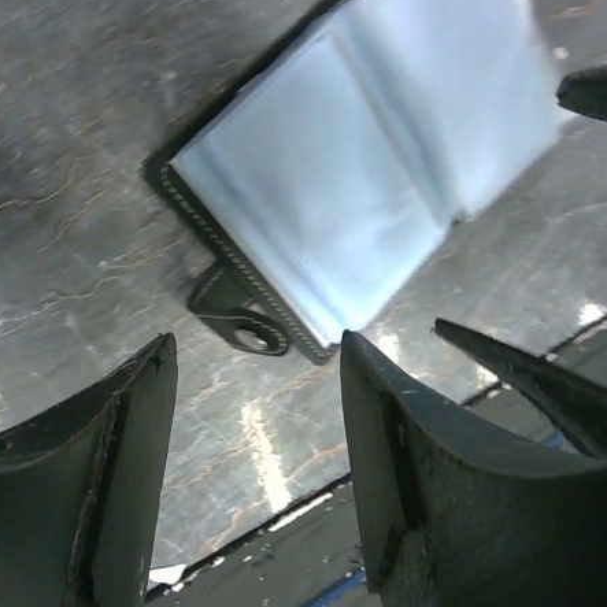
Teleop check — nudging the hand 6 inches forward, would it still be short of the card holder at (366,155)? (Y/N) N
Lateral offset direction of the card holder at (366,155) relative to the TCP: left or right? Right
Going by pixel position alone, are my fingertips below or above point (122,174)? Below
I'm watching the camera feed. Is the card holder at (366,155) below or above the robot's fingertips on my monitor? Above
